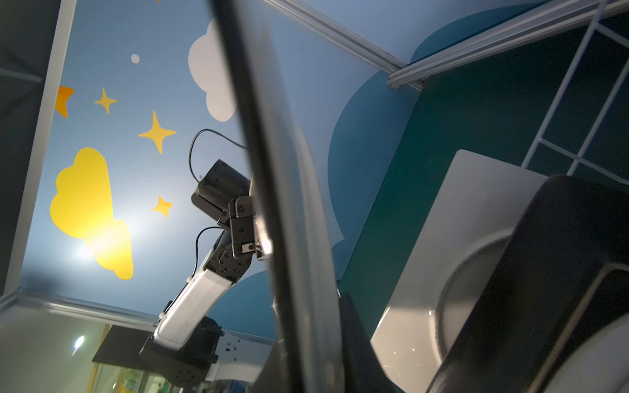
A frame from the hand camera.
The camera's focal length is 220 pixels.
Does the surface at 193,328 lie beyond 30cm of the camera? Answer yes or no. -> Yes
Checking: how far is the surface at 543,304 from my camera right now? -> Around 12.7cm
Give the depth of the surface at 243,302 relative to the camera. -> Around 80.3cm
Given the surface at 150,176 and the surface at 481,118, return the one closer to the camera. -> The surface at 481,118
